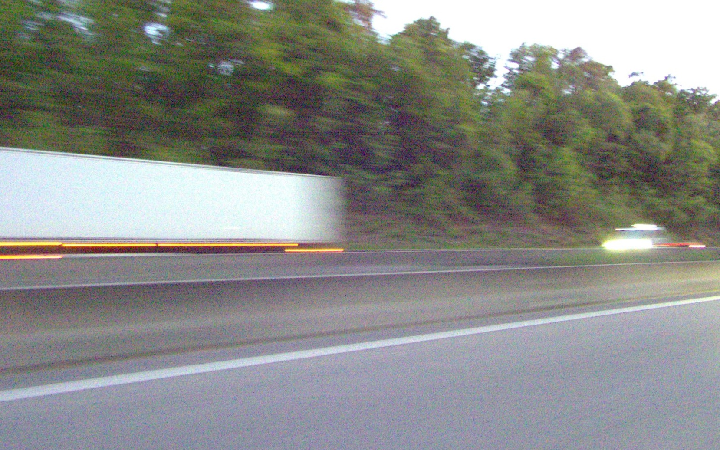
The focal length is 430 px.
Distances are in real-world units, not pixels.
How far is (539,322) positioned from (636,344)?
1628mm

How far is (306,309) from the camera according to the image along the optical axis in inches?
237

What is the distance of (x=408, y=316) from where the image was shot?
675 cm

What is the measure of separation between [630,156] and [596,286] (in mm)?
68203

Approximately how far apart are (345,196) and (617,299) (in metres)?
12.1

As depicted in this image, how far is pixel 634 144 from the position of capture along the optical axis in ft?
213

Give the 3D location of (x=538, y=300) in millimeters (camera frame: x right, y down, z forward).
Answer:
(3541, 1435, 8403)

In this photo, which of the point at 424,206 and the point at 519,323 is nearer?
the point at 519,323

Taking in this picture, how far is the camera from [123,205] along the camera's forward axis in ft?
49.1

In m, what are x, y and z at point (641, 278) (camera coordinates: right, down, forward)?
(6.97, 1.27, 10.45)

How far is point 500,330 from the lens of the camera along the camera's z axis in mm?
6685

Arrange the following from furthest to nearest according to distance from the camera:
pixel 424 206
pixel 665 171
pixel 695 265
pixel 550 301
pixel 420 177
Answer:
1. pixel 665 171
2. pixel 420 177
3. pixel 424 206
4. pixel 695 265
5. pixel 550 301

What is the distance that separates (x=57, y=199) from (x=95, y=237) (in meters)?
1.57

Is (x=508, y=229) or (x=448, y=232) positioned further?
(x=508, y=229)

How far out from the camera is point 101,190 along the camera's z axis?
14.6 m

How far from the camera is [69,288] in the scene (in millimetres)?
5733

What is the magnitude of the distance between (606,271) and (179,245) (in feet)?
45.9

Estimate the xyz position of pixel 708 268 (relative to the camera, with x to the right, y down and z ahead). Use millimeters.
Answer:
(10193, 1219, 12348)

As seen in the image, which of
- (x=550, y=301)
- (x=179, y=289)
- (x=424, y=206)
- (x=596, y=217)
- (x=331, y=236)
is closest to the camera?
(x=179, y=289)

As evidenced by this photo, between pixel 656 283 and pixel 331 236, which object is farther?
pixel 331 236

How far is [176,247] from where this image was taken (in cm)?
1627

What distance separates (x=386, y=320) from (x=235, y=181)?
12.1 metres

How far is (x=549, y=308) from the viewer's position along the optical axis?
8396 millimetres
